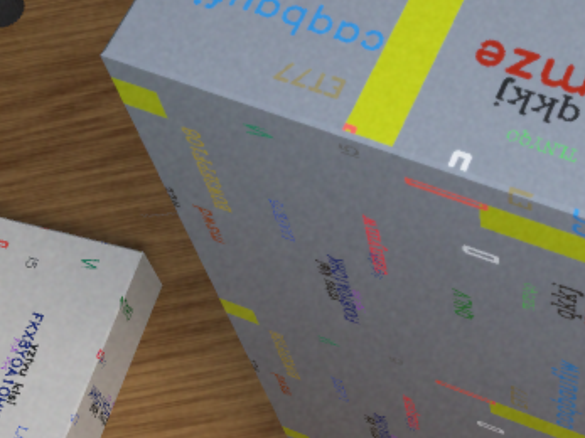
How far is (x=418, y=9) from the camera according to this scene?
0.754 feet

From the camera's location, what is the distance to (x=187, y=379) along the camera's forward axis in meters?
0.481

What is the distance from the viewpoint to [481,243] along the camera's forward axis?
23.4 centimetres

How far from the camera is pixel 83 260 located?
47.5 centimetres

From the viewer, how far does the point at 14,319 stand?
0.469m

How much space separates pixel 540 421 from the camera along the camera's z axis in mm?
304

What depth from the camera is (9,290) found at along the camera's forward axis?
474 millimetres
